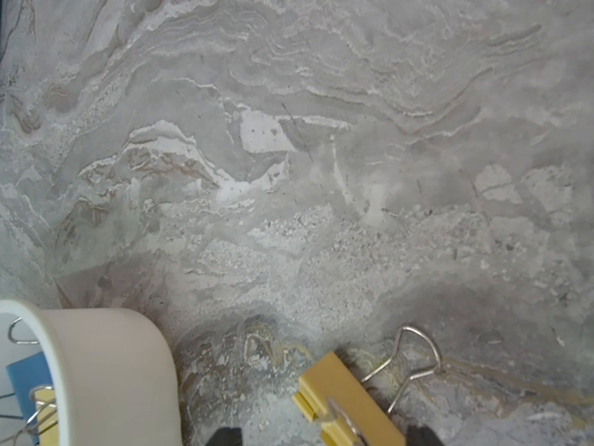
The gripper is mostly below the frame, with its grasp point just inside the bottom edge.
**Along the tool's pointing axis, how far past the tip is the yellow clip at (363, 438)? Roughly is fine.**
1 in.

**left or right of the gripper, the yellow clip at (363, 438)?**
Right.

